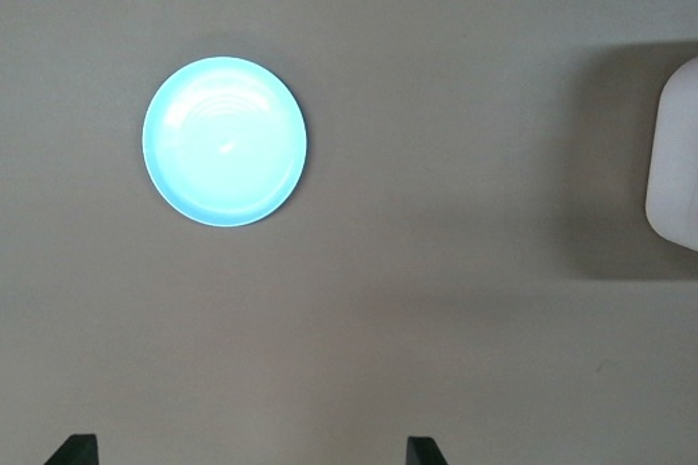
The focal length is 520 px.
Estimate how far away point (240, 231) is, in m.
0.624
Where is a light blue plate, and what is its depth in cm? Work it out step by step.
Location: (224, 135)
Edge pixels: (224, 57), (224, 225)
Size in pixels = 225 - 57 = 168 px
True size ≈ 18.5 cm
Distance = focal length * true size / size in pixels = 520 * 18.5 / 168 = 57.3 cm
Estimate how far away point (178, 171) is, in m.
0.607
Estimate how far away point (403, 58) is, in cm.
56.7
